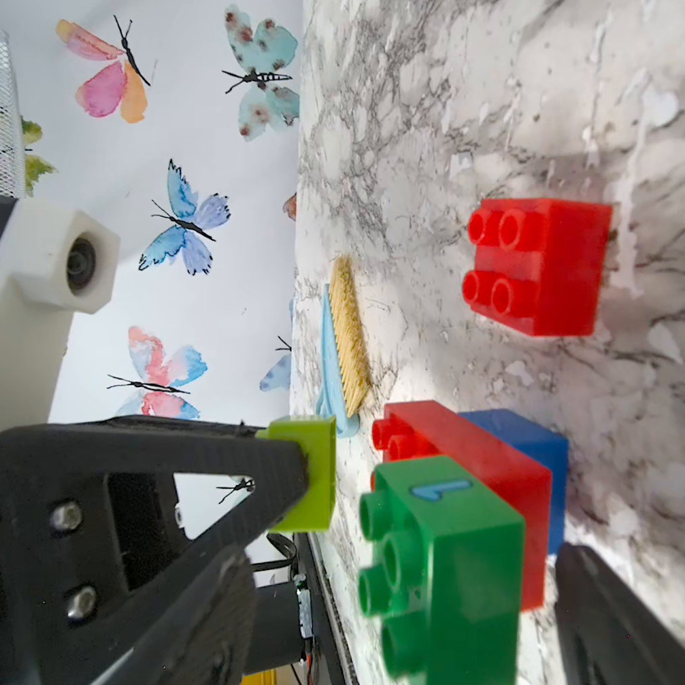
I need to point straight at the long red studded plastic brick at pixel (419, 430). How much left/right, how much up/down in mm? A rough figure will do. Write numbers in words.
Right seven millimetres and up one millimetre

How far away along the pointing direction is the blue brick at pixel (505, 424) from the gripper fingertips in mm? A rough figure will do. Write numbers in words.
Forty-nine millimetres

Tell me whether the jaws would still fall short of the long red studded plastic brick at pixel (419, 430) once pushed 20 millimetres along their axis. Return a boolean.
True

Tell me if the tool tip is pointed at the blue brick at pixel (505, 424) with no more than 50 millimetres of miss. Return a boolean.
True

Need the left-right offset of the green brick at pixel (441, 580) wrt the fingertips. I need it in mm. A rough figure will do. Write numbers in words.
Right eight millimetres

